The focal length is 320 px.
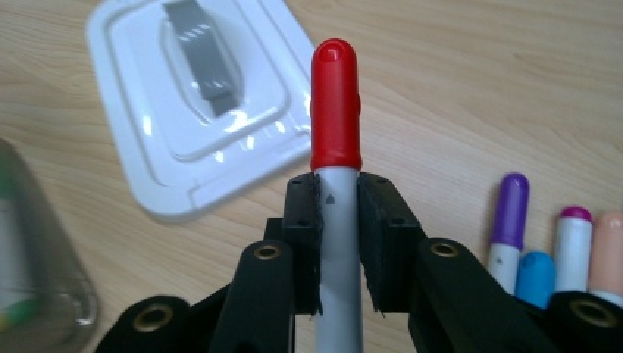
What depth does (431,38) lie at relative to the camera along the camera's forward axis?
0.253 metres

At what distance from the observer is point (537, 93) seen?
8.85 inches

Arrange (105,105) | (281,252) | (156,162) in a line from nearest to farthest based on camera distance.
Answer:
(281,252) → (156,162) → (105,105)

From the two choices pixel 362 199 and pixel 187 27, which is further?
pixel 187 27

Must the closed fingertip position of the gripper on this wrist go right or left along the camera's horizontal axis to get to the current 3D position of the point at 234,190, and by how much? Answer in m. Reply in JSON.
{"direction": "left", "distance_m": 0.061}

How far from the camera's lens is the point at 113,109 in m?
0.254

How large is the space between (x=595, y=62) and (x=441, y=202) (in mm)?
156

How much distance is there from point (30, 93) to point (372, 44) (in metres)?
0.306

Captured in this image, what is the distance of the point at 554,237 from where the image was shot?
19.1 centimetres

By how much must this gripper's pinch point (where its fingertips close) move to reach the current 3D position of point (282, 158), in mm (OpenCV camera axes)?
(-28, -19, 110)

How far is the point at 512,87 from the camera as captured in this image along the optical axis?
229mm

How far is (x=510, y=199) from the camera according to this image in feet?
0.613

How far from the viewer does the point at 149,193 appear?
8.74 inches

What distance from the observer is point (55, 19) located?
317mm

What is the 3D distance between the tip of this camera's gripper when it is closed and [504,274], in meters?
0.125

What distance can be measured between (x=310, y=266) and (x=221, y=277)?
0.151m

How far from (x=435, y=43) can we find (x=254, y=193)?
0.183m

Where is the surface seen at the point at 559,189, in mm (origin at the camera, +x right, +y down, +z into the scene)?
(157, 8, 200)

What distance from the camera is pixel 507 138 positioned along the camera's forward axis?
0.708 ft

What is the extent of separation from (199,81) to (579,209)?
255 millimetres

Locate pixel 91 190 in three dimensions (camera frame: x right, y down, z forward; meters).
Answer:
(-0.168, 0.011, 0.242)

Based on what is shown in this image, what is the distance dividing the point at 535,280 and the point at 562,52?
6.80 inches

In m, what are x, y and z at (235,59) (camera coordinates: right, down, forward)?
(-0.061, -0.094, 0.258)

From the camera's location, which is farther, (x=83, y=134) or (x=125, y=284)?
(x=83, y=134)

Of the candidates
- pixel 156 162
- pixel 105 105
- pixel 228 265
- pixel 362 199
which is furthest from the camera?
pixel 105 105

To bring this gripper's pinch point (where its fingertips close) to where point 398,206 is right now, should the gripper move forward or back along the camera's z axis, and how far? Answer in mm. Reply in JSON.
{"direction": "back", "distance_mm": 31}
